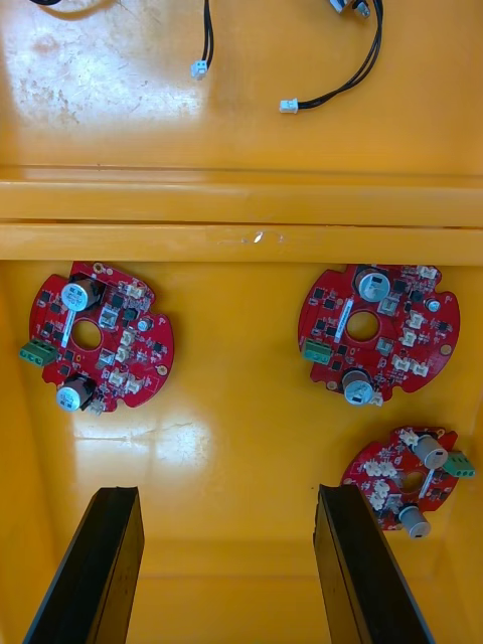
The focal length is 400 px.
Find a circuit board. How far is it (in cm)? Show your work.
Location: (131, 365)
Edge pixels: (37, 296), (166, 376)
Size in the image = sqrt((166 - 37)^2 + (376 - 296)^2) = 152 px
Physical size ≈ 9.1 cm
Distance from the camera = focal length * physical size / size in the image = 400 * 9.1 / 152 = 23.9 cm
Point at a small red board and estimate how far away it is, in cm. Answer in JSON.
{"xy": [394, 450], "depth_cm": 25.8}
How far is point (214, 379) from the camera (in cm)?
25.4
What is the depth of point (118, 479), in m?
0.284
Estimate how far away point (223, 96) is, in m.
0.200
